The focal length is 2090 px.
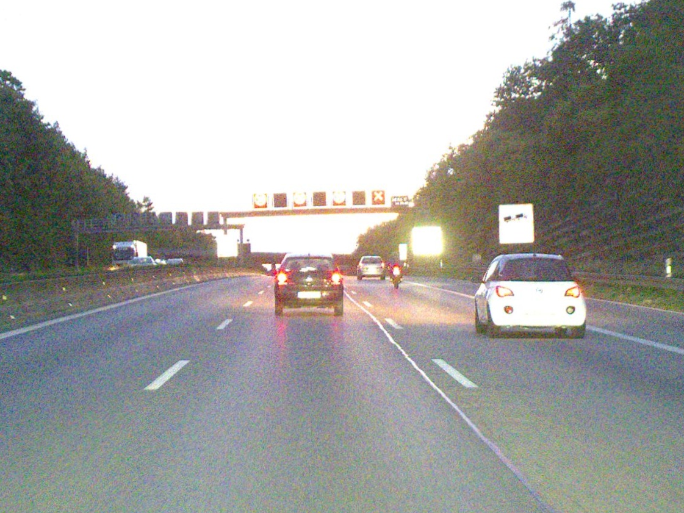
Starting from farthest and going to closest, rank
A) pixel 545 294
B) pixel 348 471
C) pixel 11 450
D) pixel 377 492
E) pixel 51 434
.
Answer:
pixel 545 294 → pixel 51 434 → pixel 11 450 → pixel 348 471 → pixel 377 492

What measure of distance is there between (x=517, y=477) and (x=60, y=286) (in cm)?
3601

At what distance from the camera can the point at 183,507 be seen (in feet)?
40.3

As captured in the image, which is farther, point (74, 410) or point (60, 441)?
point (74, 410)

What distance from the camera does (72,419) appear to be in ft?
60.8

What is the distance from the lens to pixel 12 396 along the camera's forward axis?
21466 millimetres

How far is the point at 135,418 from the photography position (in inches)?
732

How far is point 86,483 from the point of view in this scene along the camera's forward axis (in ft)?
44.3

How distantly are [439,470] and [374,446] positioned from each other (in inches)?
67.5

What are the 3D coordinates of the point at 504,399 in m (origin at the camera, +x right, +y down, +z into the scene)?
(1.63, 1.43, 20.99)

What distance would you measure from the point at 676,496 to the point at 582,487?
73 centimetres

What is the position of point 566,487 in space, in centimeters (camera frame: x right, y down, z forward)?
(143, 147, 1335)

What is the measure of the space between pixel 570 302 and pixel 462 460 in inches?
777

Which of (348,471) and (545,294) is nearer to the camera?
(348,471)

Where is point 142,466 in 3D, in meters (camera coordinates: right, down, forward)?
(-1.38, 1.44, 14.47)

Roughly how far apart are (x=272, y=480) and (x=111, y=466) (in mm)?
1371

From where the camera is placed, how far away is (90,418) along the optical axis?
18512mm

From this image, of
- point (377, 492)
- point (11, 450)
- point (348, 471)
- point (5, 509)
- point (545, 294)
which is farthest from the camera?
point (545, 294)

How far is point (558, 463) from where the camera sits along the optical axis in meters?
14.8

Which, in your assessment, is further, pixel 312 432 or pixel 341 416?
pixel 341 416

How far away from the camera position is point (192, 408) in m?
19.5

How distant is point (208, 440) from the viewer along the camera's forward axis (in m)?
16.5

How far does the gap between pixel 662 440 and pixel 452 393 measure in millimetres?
5312
